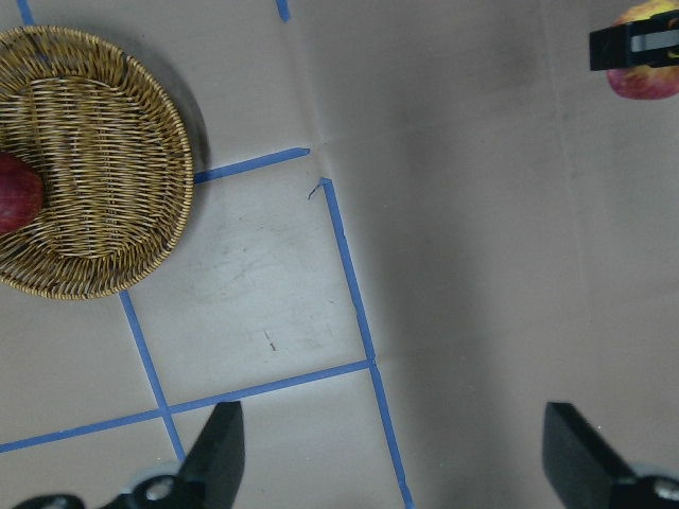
Where along the depth axis is the spot at (647, 379), counting from the camera? 21.1 inches
How far off is the spot at (264, 230) from whoever took this picture? 19.7 inches
What depth does the camera see the spot at (423, 100) at? 18.7 inches
Could you check if the spot at (315, 167) is closer to the camera than 12 inches? nope
In this picture, how far from the camera is the spot at (259, 37)? 18.2 inches
How far is the spot at (62, 401) from me, looking through this camera? 21.2 inches
What's the camera depth reading for the spot at (199, 264)? 20.0 inches
